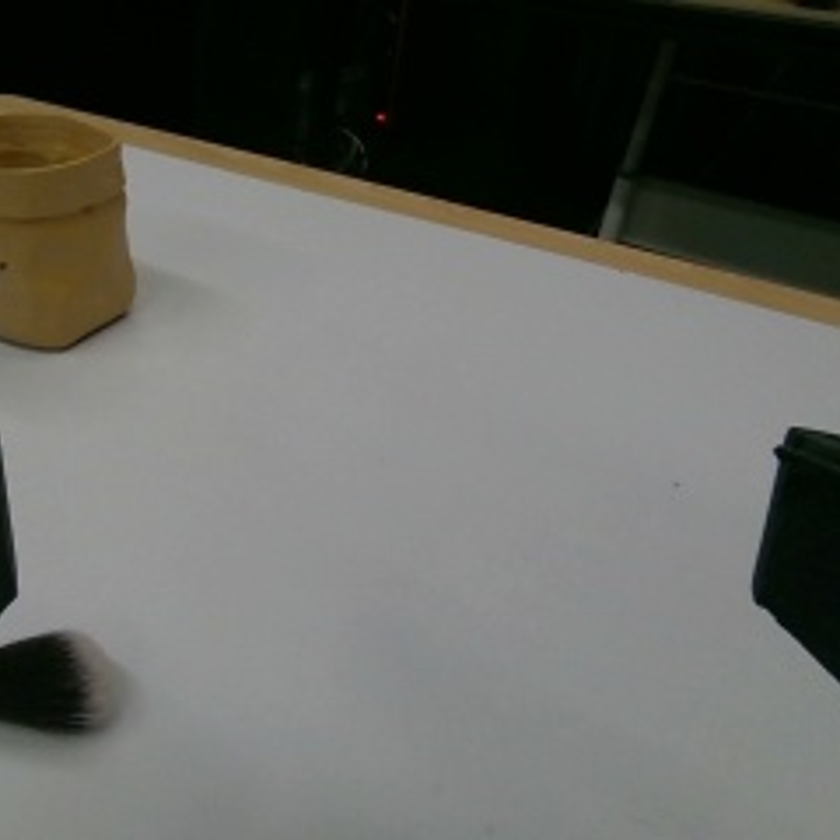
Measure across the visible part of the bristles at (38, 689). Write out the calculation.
Real size: about 2.1 cm
Edge pixels: (38, 638), (38, 729)
Apparent size = 729 - 638 = 91 px
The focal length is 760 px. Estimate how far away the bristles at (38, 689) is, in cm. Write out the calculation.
Distance = focal length * real size / apparent size = 760 * 2.1 / 91 = 17.5 cm
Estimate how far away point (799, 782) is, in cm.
17.7
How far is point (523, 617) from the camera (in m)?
0.21
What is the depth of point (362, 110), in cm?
200.9
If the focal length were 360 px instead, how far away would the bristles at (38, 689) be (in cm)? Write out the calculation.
Distance = focal length * real size / apparent size = 360 * 2.1 / 91 = 8.3 cm
